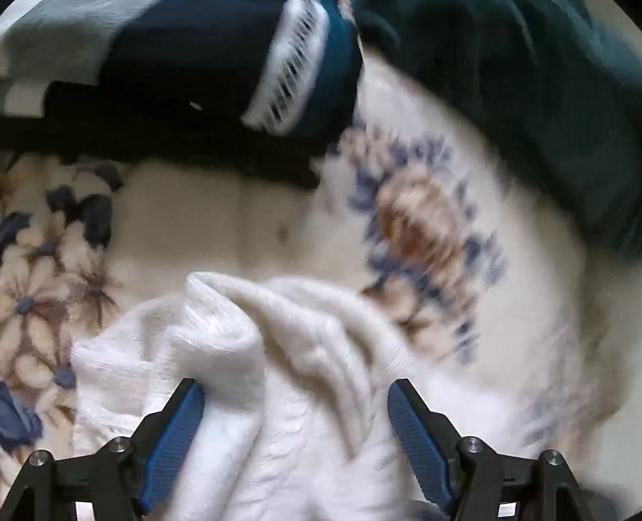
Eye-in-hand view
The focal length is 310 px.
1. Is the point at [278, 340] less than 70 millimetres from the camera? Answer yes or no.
no
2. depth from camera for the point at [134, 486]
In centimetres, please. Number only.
5.0
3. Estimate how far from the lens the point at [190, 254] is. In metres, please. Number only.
0.138
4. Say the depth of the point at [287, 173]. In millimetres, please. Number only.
172
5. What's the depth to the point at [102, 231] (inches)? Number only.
4.8
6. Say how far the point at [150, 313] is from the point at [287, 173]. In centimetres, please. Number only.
10.7
